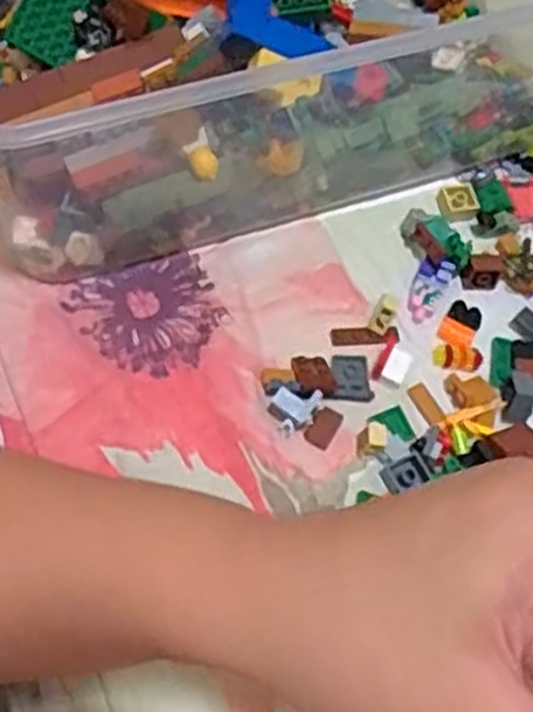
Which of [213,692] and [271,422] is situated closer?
[213,692]

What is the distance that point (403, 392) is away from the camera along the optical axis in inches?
15.69

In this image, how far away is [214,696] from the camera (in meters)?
0.340

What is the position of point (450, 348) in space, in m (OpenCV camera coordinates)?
(0.084, -0.004, 0.405)

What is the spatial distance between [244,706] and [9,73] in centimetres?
32.1

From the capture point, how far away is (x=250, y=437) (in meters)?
0.383

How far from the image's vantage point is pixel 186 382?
0.391 m

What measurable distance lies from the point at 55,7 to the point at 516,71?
252 mm

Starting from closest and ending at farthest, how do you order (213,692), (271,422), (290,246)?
1. (213,692)
2. (271,422)
3. (290,246)

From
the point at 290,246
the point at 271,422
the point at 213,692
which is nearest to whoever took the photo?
the point at 213,692

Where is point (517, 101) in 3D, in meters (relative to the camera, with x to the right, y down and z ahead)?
(0.137, -0.139, 0.475)

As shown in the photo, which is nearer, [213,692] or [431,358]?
[213,692]

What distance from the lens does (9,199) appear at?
42.9 cm

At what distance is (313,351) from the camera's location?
15.88 inches

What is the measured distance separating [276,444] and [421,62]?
23.2 cm

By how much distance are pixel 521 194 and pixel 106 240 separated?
0.214 m

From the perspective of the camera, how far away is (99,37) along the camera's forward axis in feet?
1.440

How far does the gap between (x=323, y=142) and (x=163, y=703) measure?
0.835 ft

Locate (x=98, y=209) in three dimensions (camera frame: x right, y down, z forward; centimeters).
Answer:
(-8.1, -7.1, 42.1)

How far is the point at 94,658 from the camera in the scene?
0.803 feet

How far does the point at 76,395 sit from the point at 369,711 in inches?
8.18

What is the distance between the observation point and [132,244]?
16.35 inches
